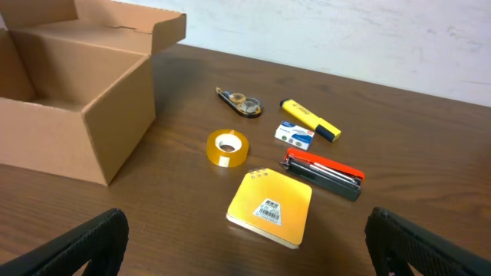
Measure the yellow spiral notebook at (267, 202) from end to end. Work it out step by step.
Real size ≈ 7.8 cm
Endpoints: (238, 189), (305, 219)
Apparent size = √((305 - 238)² + (219 - 189)²) = 73 px
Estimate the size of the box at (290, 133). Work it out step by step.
Real size ≈ 5.1 cm
Endpoints: (278, 128), (311, 142)
Apparent size = √((311 - 278)² + (142 - 128)²) = 36 px
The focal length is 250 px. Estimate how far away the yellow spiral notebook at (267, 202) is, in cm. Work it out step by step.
Distance from the camera = focal length · real size / apparent size = 250 · 7.8 / 73 = 26.7 cm
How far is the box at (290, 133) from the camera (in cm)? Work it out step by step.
Distance from the camera = focal length · real size / apparent size = 250 · 5.1 / 36 = 35.4 cm
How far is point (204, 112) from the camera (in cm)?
40.5
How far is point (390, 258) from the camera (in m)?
0.082
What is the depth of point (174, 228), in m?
0.249
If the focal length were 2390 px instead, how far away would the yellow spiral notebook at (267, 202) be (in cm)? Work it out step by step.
Distance from the camera = focal length · real size / apparent size = 2390 · 7.8 / 73 = 255.4 cm
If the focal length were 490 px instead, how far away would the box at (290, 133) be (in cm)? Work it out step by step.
Distance from the camera = focal length · real size / apparent size = 490 · 5.1 / 36 = 69.4 cm
